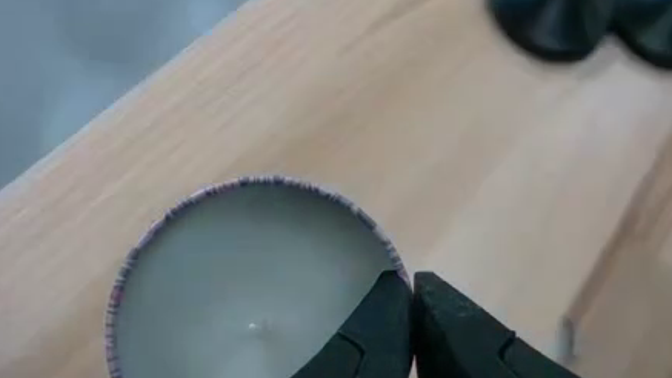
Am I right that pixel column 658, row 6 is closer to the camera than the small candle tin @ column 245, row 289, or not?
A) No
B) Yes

A

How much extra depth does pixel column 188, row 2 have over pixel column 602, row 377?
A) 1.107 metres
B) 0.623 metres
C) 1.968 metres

A

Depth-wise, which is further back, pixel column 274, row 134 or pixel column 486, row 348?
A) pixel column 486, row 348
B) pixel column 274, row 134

B

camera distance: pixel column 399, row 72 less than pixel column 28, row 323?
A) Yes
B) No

B

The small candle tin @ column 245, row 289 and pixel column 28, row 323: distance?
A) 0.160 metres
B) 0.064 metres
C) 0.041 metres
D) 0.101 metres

D

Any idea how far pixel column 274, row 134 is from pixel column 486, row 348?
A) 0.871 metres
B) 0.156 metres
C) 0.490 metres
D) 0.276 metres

B

